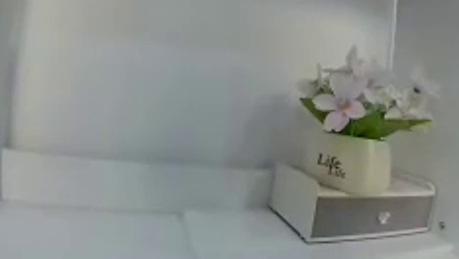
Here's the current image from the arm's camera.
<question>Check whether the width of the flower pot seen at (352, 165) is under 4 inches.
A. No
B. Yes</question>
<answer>B. Yes</answer>
